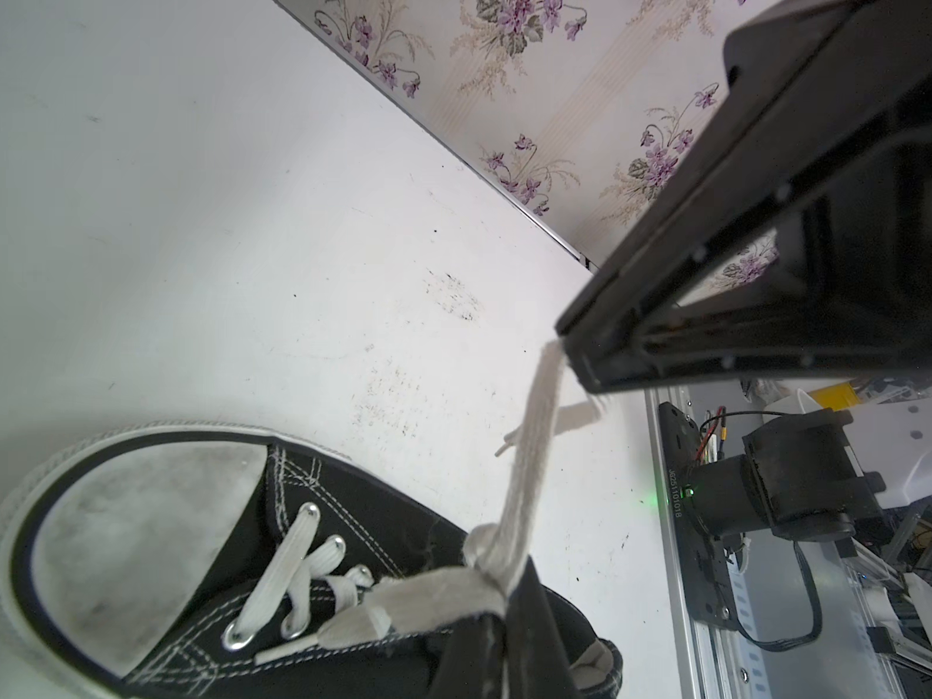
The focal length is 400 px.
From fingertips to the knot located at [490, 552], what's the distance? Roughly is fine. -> 1 cm.
